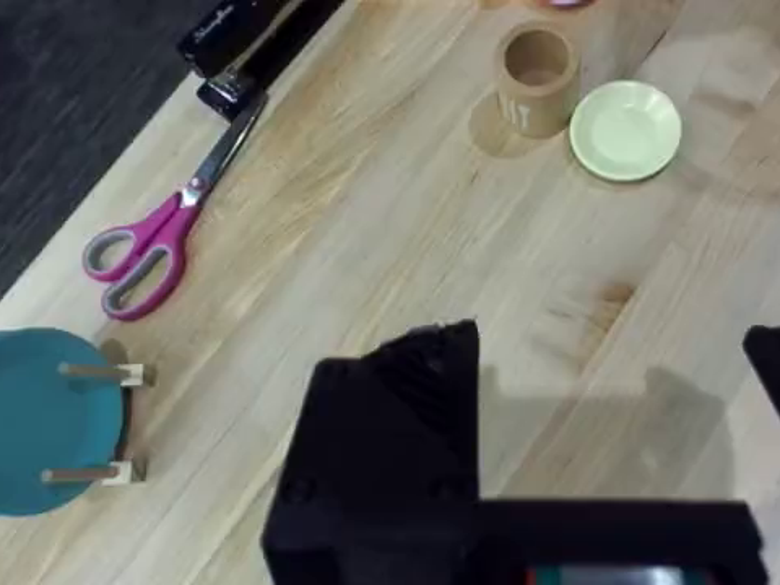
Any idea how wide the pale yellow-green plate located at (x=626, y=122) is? 7.9 cm.
